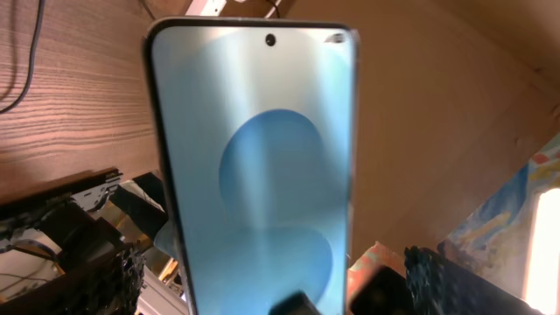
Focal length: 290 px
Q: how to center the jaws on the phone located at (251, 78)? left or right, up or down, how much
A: Left by 8 mm, up by 57 mm
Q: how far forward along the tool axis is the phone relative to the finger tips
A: 14 mm
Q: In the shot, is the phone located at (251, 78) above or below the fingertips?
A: Above
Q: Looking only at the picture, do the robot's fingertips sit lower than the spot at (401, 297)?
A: No
